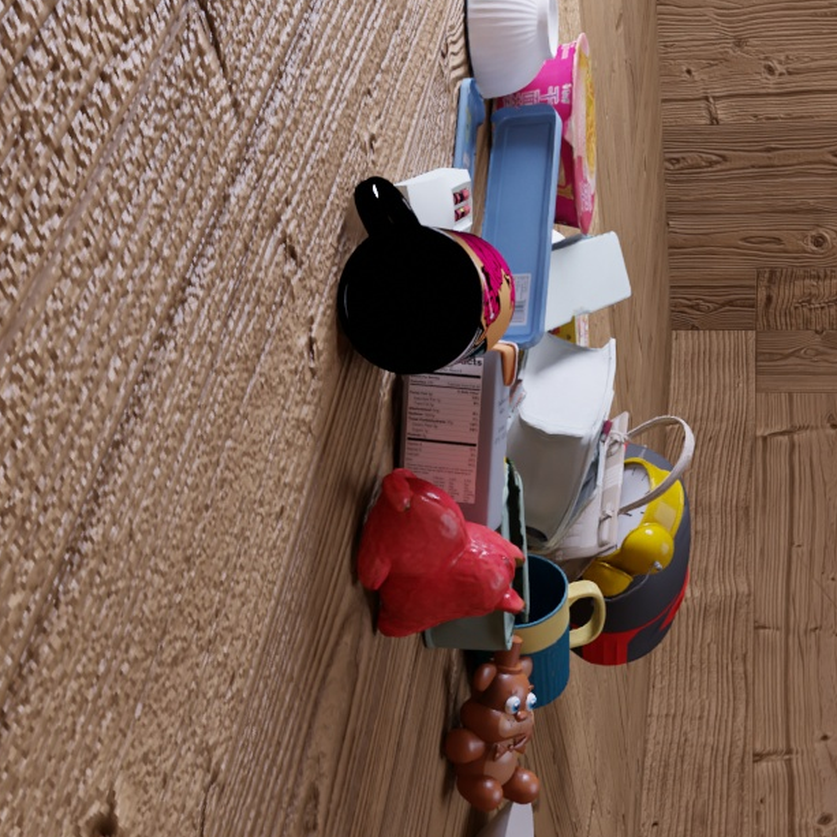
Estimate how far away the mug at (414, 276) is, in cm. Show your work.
Opposite edges: (387, 179), (387, 371)
Real size ~ 11.1 cm
Apparent size = 371 - 179 = 192 px
Focal length ~ 1250 px
Distance = focal length * real size / apparent size = 1250 * 11.1 / 192 = 72.3 cm
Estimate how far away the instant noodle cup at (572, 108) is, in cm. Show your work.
Opposite edges: (563, 43), (584, 233)
Real size ~ 17.4 cm
Apparent size = sqrt((584 - 563)**2 + (233 - 43)**2) = 191 px
Distance = focal length * real size / apparent size = 1250 * 17.4 / 191 = 113.9 cm
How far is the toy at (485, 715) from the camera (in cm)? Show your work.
Opposite edges: (515, 640), (525, 805)
Real size ~ 12.8 cm
Apparent size = sqrt((525 - 515)**2 + (805 - 640)**2) = 165 px
Distance = focal length * real size / apparent size = 1250 * 12.8 / 165 = 97.0 cm
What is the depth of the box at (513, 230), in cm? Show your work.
Opposite edges: (532, 105), (518, 347)
Real size ~ 18.7 cm
Apparent size = sqrt((532 - 518)**2 + (347 - 105)**2) = 242 px
Distance = focal length * real size / apparent size = 1250 * 18.7 / 242 = 96.6 cm
